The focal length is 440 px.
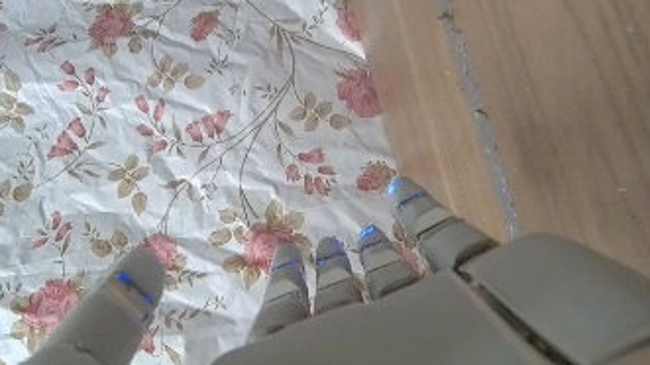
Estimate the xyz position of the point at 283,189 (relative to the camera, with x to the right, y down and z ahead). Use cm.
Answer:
(-4.9, 0.8, 50.9)

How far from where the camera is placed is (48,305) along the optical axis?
1.528ft

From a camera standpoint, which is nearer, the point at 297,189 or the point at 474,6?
the point at 474,6

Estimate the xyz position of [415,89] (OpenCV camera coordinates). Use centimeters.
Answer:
(7.7, -7.3, 38.2)

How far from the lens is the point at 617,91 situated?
6.10 inches

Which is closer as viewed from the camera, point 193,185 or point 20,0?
point 193,185

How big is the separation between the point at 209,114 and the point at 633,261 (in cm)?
45.5

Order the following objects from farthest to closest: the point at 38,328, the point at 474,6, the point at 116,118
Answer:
1. the point at 116,118
2. the point at 38,328
3. the point at 474,6

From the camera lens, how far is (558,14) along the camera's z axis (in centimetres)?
17.6

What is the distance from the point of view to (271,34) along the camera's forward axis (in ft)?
1.84

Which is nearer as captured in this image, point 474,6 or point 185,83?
point 474,6

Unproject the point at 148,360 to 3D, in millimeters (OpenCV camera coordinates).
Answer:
(-187, 173, 452)

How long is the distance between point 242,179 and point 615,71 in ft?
1.33

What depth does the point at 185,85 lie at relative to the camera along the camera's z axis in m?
0.53

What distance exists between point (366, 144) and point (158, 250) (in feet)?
0.87

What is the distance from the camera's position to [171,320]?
0.46 m

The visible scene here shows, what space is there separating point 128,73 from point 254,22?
6.51 inches

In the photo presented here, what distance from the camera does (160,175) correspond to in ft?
1.69

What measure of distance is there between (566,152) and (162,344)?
41.9 centimetres

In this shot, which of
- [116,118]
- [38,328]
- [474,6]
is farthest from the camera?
[116,118]

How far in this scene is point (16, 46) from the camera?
0.55 m

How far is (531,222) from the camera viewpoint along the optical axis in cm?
23.6
